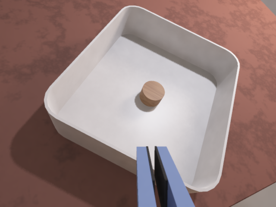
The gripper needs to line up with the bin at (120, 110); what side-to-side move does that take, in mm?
36 millimetres to the left
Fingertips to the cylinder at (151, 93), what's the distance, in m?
Roughly 0.243 metres
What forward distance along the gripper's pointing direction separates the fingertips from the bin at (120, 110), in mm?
Roughly 237 millimetres
